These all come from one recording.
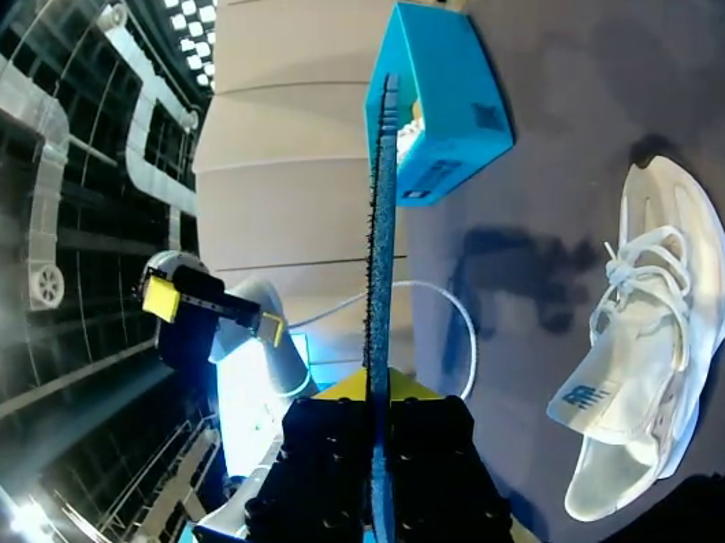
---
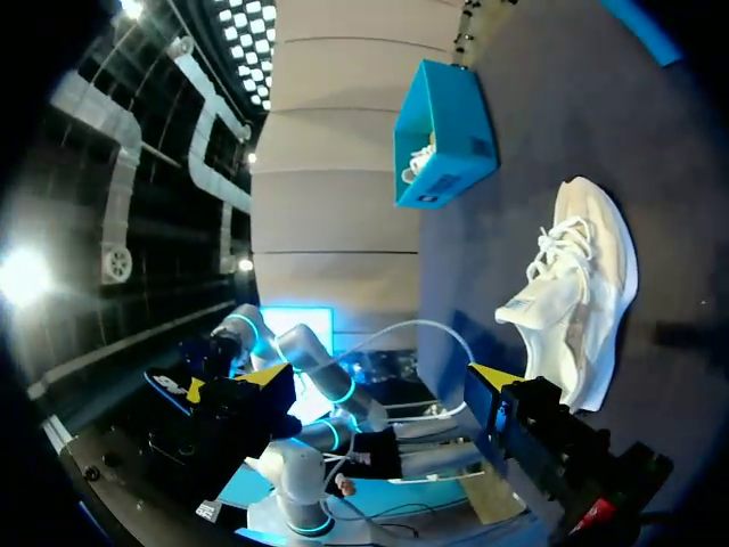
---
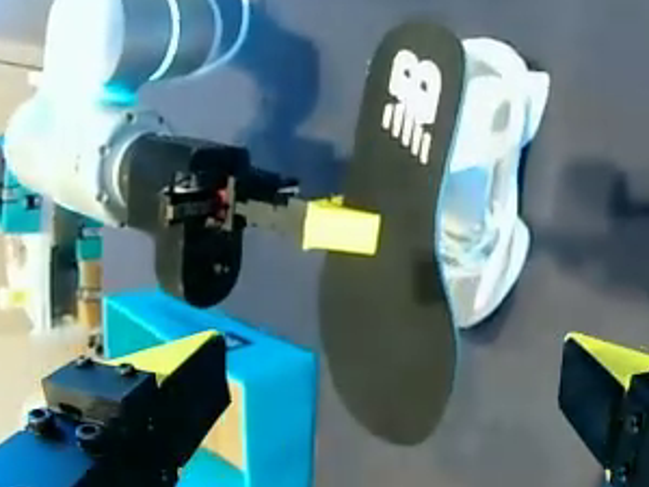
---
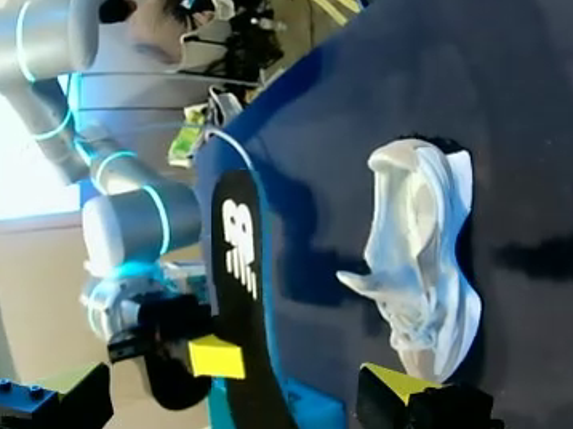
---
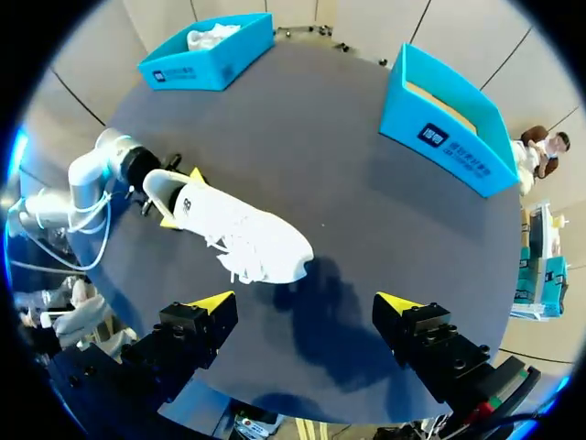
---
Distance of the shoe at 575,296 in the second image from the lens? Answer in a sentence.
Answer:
The shoe at 575,296 in the second image lies at roughly 16cm from the camera.
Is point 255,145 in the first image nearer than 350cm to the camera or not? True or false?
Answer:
true
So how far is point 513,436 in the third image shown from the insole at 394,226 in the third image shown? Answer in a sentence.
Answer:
The Euclidean distance from point 513,436 in the third image shown to the insole at 394,226 in the third image shown measures 37cm.
